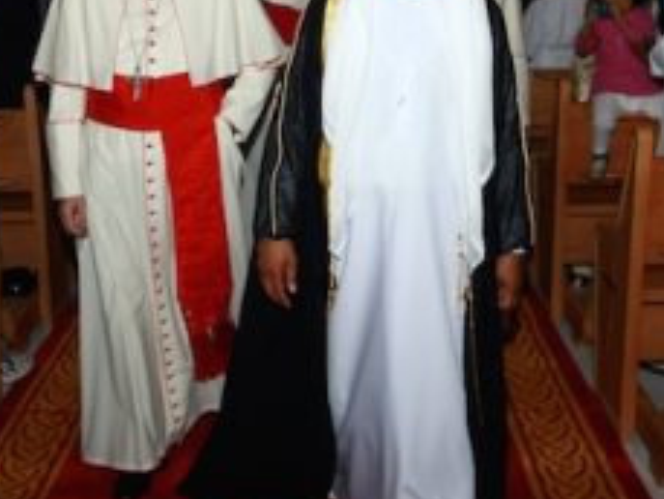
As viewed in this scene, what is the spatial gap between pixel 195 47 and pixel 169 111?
0.21 m

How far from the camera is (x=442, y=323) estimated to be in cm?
319

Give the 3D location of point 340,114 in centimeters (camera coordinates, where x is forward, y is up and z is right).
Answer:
(309, 34, 2)

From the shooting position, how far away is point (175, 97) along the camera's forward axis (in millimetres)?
3698

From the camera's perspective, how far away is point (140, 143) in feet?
12.1

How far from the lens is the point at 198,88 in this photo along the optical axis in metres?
3.73

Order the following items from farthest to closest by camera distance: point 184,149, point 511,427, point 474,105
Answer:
1. point 511,427
2. point 184,149
3. point 474,105

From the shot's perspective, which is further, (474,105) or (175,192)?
(175,192)

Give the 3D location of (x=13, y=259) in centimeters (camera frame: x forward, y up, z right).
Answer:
(556, -4, -146)

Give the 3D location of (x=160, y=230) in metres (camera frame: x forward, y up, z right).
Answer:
(3.77, 0.06, -0.53)

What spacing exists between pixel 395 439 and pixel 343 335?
30cm

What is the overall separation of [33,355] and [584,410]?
2200 millimetres

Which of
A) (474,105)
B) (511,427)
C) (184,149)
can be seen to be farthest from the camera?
(511,427)

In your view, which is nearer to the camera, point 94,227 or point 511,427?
point 94,227

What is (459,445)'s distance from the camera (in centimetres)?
326

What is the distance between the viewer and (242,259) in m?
3.91

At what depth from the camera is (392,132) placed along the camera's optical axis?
308cm

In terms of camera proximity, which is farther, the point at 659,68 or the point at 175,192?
the point at 659,68

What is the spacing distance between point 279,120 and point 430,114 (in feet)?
1.39

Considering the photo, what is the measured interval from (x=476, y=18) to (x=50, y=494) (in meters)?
2.02

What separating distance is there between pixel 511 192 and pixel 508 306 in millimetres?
307

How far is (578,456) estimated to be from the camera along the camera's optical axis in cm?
418

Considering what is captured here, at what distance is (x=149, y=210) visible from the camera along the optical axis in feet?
12.3
